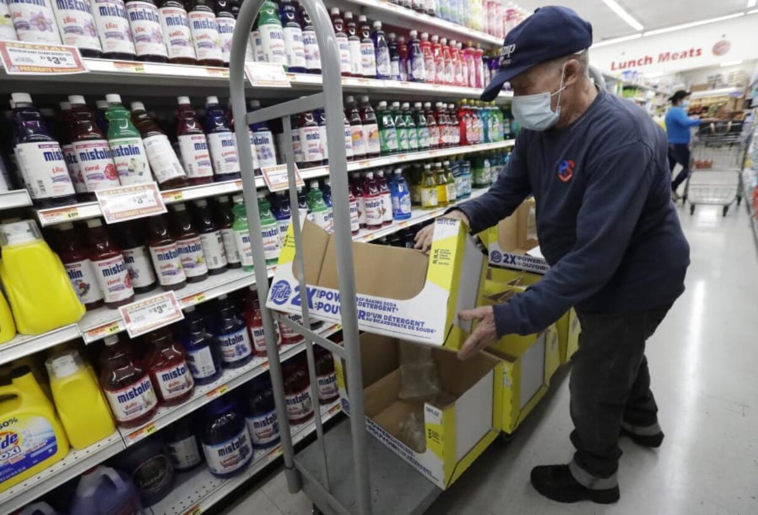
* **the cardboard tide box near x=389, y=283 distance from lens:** 98.1 centimetres
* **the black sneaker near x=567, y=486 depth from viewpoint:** 131.1 centimetres
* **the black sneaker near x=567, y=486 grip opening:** 11.0 centimetres
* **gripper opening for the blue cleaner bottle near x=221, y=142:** 7.7 centimetres
